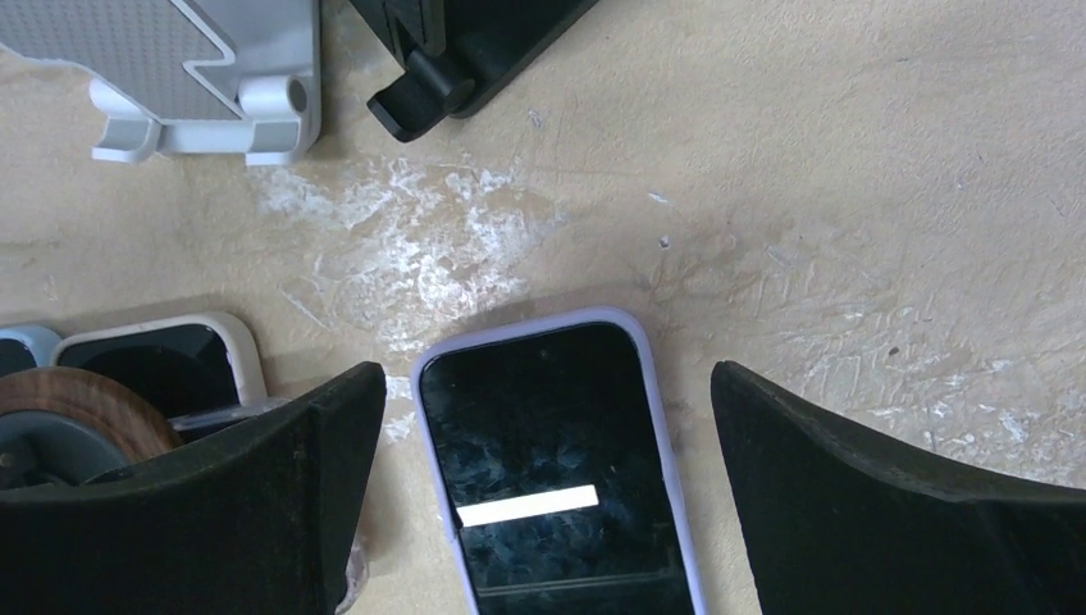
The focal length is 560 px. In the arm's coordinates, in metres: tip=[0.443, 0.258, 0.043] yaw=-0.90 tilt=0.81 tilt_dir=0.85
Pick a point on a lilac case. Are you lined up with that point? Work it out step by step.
Lilac case: pixel (597, 314)
Spot straight below the gripper: (559, 361)
Offset right in the image: about 0.011 m
Offset up in the image: about 0.014 m
Image right, in the arm's axes = (cos(yaw), sin(yaw)) = (cos(-0.90), sin(-0.90)) = (0.622, -0.783)
Image up, in the arm's axes = (-sin(yaw), cos(yaw)) = (0.783, 0.622)
Move = offset right * image right + offset up * image up = 0.011 * (0.622, -0.783) + 0.014 * (0.783, 0.622) = (0.018, 0.000) m
Target = tip + move = (0.443, 0.258) + (0.018, 0.000) = (0.461, 0.258) m
Distance to move = sqrt(0.018^2 + 0.000^2) = 0.018 m
Lined up (within 0.02 m)? 0.018 < 0.02, so yes
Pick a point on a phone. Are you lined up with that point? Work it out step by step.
Phone: pixel (537, 396)
Spot straight below the gripper: (559, 361)
Offset right in the image: about -0.007 m
Offset up in the image: about -0.011 m
Image right, in the arm's axes = (cos(yaw), sin(yaw)) = (cos(-0.90), sin(-0.90)) = (0.622, -0.783)
Image up, in the arm's axes = (-sin(yaw), cos(yaw)) = (0.783, 0.622)
Move = offset right * image right + offset up * image up = -0.007 * (0.622, -0.783) + (-0.011) * (0.783, 0.622) = (-0.013, -0.001) m
Target = tip + move = (0.443, 0.258) + (-0.013, -0.001) = (0.430, 0.257) m
Distance to move = sqrt((-0.013)^2 + (-0.001)^2) = 0.013 m
Lined up (within 0.02 m)? 0.013 < 0.02, so yes
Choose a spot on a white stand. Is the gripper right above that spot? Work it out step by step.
White stand: pixel (201, 64)
Spot straight below the gripper: (559, 361)
Offset right in the image: about -0.088 m
Offset up in the image: about 0.081 m
Image right, in the arm's axes = (cos(yaw), sin(yaw)) = (cos(-0.90), sin(-0.90)) = (0.622, -0.783)
Image up, in the arm's axes = (-sin(yaw), cos(yaw)) = (0.783, 0.622)
Move = offset right * image right + offset up * image up = -0.088 * (0.622, -0.783) + 0.081 * (0.783, 0.622) = (0.009, 0.119) m
Target = tip + move = (0.443, 0.258) + (0.009, 0.119) = (0.452, 0.377) m
Distance to move = sqrt(0.009^2 + 0.119^2) = 0.119 m
Lined up (within 0.02 m)? 0.119 >= 0.02, so no
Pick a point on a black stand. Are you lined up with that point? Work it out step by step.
Black stand: pixel (465, 44)
Spot straight below the gripper: (559, 361)
Offset right in the image: about -0.027 m
Offset up in the image: about 0.092 m
Image right, in the arm's axes = (cos(yaw), sin(yaw)) = (cos(-0.90), sin(-0.90)) = (0.622, -0.783)
Image up, in the arm's axes = (-sin(yaw), cos(yaw)) = (0.783, 0.622)
Move = offset right * image right + offset up * image up = -0.027 * (0.622, -0.783) + 0.092 * (0.783, 0.622) = (0.055, 0.078) m
Target = tip + move = (0.443, 0.258) + (0.055, 0.078) = (0.498, 0.336) m
Distance to move = sqrt(0.055^2 + 0.078^2) = 0.095 m
Lined up (within 0.02 m)? 0.095 >= 0.02, so no
